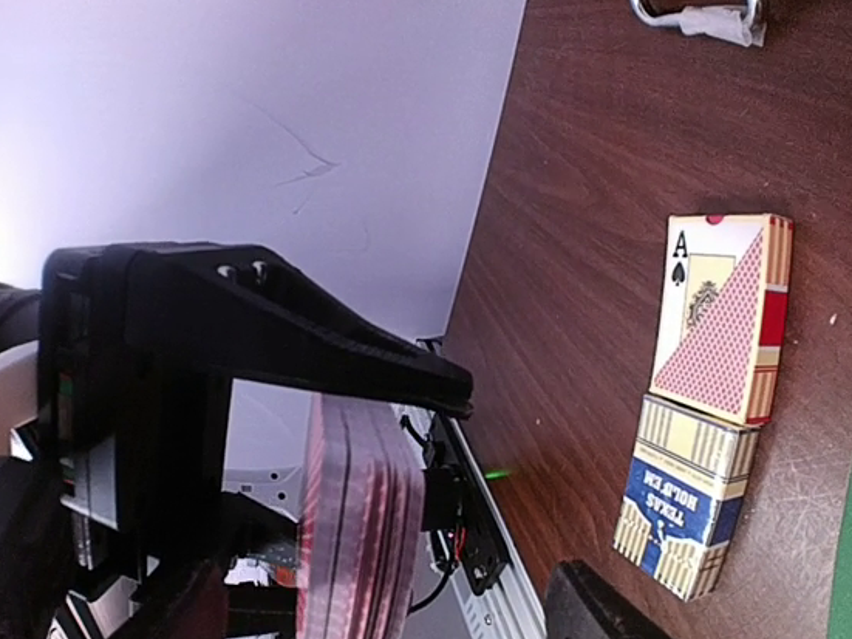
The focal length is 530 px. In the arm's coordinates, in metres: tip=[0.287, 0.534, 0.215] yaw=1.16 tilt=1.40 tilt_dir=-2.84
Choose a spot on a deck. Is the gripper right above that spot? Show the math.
Deck: pixel (357, 542)
Spot straight below the gripper: (385, 596)
Gap right in the image ≈ 0.012 m, ignoring height (the point only appears left of the landing spot because of the viewpoint)
Gap up in the image ≈ 0.011 m
Image right, in the arm's axes = (cos(yaw), sin(yaw)) = (cos(1.16), sin(1.16)) = (0.399, 0.917)
Image up, in the arm's axes = (-sin(yaw), cos(yaw)) = (-0.917, 0.399)
Move = gap right · image right + gap up · image up = 0.012 · (0.399, 0.917) + 0.011 · (-0.917, 0.399) = (-0.005, 0.015) m
Goal = tip + move = (0.287, 0.534) + (-0.005, 0.015) = (0.282, 0.549) m
Distance to move = √((-0.005)² + 0.015²) = 0.016 m
Lined up (within 0.02 m)? 0.016 < 0.02, so yes
